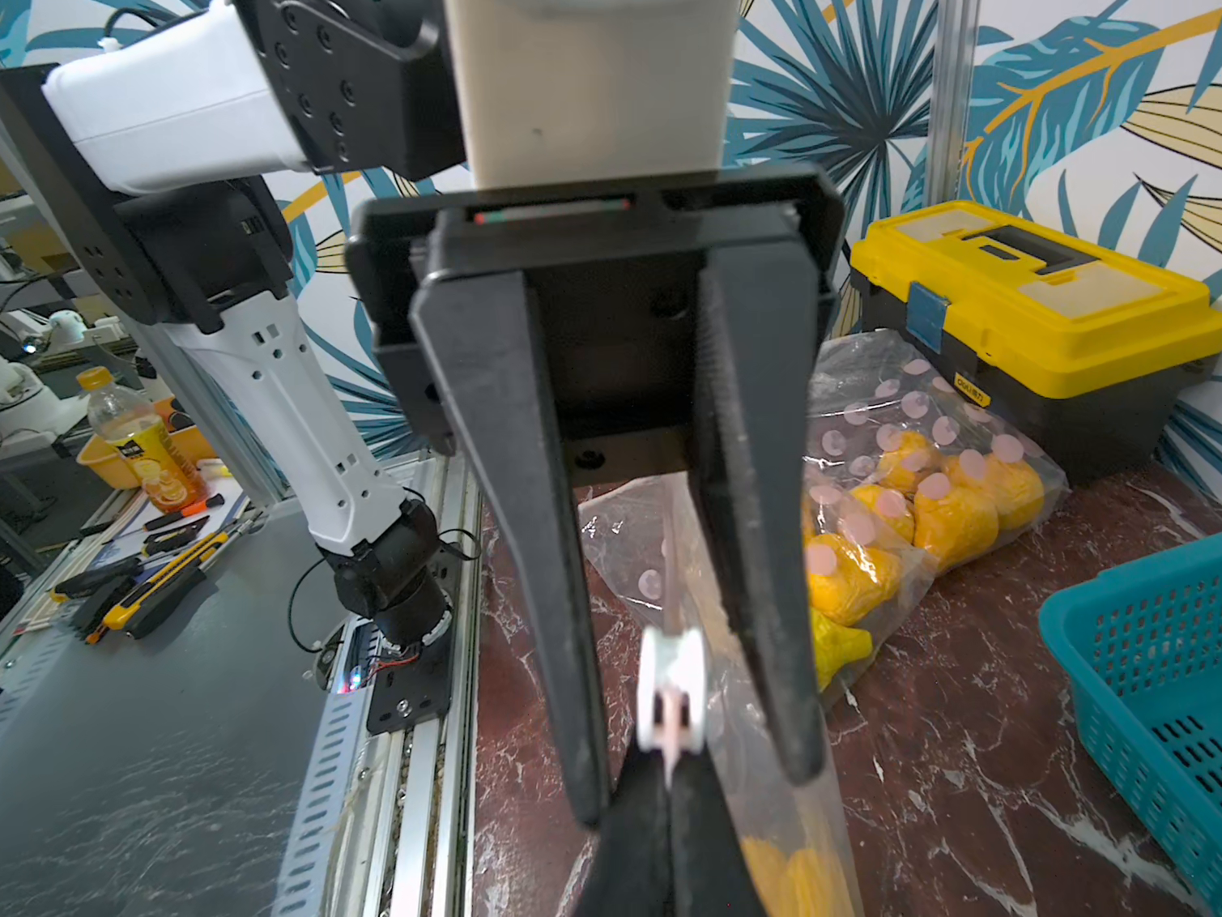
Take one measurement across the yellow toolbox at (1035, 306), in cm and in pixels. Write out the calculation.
Real size ~ 34.3 cm
Opposite edges: (908, 213), (1171, 407)
Size in pixels = sqrt((1171 - 908)**2 + (407 - 213)**2) = 327 px
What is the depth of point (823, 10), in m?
0.647
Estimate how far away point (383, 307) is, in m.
0.113
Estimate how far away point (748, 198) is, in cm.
11.8
